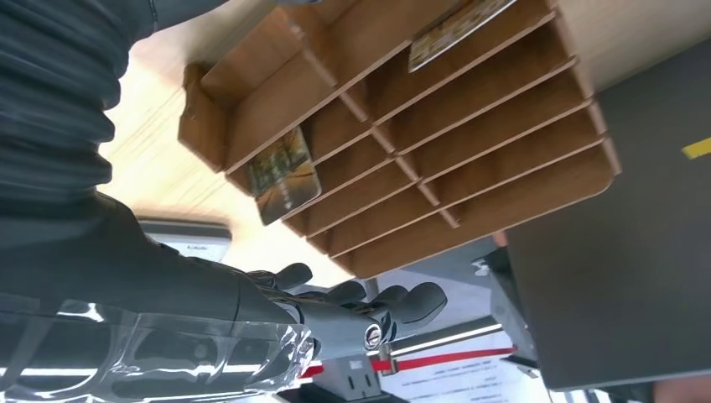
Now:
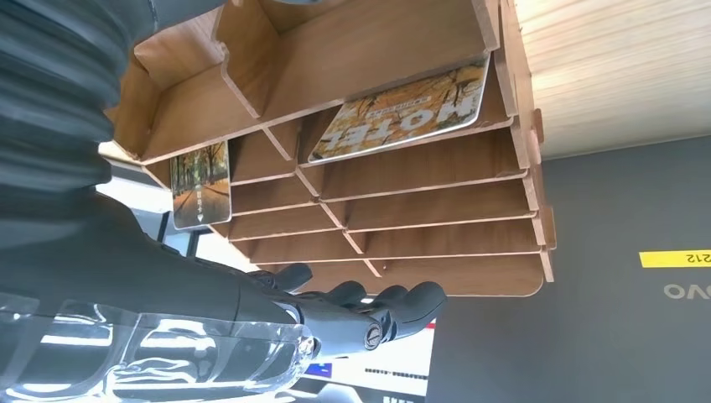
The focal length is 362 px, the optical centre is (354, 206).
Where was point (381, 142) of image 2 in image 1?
[472, 26]
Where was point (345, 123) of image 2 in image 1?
[426, 43]
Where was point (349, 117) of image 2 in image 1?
[426, 41]
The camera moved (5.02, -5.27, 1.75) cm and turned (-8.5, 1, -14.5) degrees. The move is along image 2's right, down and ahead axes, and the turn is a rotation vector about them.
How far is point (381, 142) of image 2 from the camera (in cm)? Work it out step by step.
In image 1: (472, 26)
Lens distortion: small
Corrected for the turn = (472, 26) rotated by (8.5, -1, 14.5) degrees = (526, -6)
Shift in y = -6 − 142 = -148 px
Pixels from centre = -6 − 206 = -212 px
Depth = (focal length × move down − pixels from centre × move ahead) ÷ shift = (362 × (-5.27) − (-212) × 1.75) ÷ (-148) = (-1907.74 − (-371)) ÷ (-148) = -1536.74 ÷ (-148) = 10.4 cm
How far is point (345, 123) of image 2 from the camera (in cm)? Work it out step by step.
In image 1: (426, 43)
Lens distortion: small
Corrected for the turn = (426, 43) rotated by (8.5, -1, 14.5) degrees = (473, 0)
Shift in x = 473 − 345 = 128 px
Pixels from centre = 473 − 354 = 119 px
Depth = (focal length × move right − pixels from centre × move ahead) ÷ shift = (362 × 5.02 − 119 × 1.75) ÷ 128 = (1817.24 − 208.25) ÷ 128 = 1608.99 ÷ 128 = 12.6 cm
